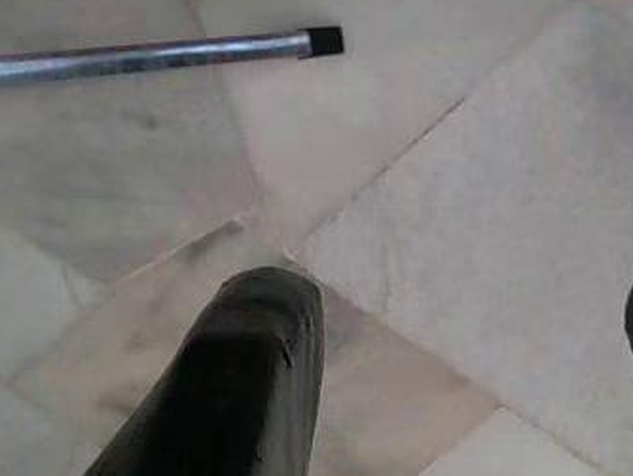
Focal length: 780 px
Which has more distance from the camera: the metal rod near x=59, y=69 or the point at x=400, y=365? The point at x=400, y=365
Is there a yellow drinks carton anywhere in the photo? No, there isn't.
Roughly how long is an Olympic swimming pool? 50 metres
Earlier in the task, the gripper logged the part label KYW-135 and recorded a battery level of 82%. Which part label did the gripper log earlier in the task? The gripper logged the part label KYW-135.
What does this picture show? It shows a tiled floor in pale grey and pinkish tones, with a silvery metal tube capped in black near the top and a dark, rounded object reaching up from the bottom.
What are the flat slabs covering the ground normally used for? Floor tiles are used to give a room a hard-wearing surface that is easy to clean.
